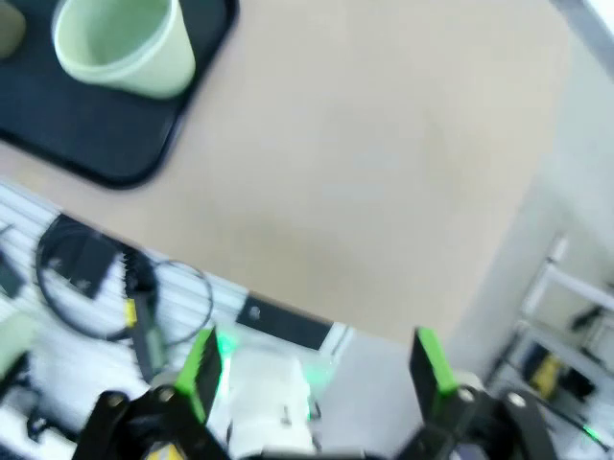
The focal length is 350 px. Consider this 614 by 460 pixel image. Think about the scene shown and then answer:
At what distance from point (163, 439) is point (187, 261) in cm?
29.4

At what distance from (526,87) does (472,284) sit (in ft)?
0.953

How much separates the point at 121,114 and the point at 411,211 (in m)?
0.344

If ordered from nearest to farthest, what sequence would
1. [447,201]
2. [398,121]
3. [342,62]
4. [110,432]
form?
[110,432], [342,62], [398,121], [447,201]

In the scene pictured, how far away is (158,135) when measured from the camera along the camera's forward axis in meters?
0.327

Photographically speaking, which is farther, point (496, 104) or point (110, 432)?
point (496, 104)

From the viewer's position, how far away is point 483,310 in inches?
63.15

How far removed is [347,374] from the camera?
151.6cm

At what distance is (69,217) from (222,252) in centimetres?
28.3

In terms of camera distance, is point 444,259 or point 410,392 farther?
point 410,392

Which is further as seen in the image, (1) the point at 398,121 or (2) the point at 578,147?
(2) the point at 578,147

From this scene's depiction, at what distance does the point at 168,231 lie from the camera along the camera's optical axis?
35.6 centimetres

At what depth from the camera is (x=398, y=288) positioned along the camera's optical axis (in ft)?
1.392

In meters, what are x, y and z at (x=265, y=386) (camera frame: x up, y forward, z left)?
(-0.208, 0.465, 0.061)

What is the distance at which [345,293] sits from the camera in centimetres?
41.2

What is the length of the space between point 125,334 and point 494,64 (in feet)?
2.280

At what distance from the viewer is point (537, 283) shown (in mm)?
1602

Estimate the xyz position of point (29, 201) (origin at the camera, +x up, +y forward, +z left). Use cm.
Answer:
(6.5, 43.8, 45.7)

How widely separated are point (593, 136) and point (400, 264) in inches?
79.11

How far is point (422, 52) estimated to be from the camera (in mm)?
351

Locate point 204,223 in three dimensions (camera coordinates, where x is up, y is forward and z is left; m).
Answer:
(0.019, 0.362, 0.111)

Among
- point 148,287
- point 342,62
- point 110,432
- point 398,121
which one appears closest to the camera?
point 110,432

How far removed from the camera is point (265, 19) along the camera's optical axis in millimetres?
316
